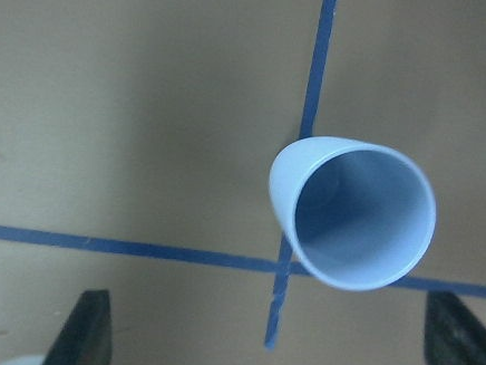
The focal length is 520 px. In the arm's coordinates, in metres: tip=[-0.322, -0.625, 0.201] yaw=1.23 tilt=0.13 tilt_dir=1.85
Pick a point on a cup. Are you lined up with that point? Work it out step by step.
Cup: pixel (352, 202)
Spot straight below the gripper: (214, 189)
Offset right in the image: about 0.091 m
Offset up in the image: about -0.007 m
Image right, in the arm's axes = (cos(yaw), sin(yaw)) = (cos(1.23), sin(1.23)) = (0.334, 0.942)
Image up, in the arm's axes = (-sin(yaw), cos(yaw)) = (-0.942, 0.334)
Move = offset right * image right + offset up * image up = 0.091 * (0.334, 0.942) + (-0.007) * (-0.942, 0.334) = (0.037, 0.083) m
New position = tip + move = (-0.322, -0.625) + (0.037, 0.083) = (-0.285, -0.542) m
Distance to move = sqrt(0.037^2 + 0.083^2) = 0.091 m
Lined up (within 0.02 m)? 0.091 >= 0.02, so no
